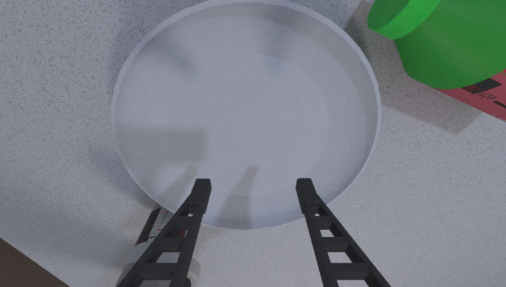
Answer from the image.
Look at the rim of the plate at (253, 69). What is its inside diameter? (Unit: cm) 19 cm.
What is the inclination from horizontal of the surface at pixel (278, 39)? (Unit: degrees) 30°.
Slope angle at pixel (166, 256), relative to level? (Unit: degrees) 90°.
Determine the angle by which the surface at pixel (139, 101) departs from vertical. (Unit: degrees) 52°.
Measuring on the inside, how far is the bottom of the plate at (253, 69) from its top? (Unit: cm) 2 cm.
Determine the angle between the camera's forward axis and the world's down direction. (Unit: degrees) 33°.
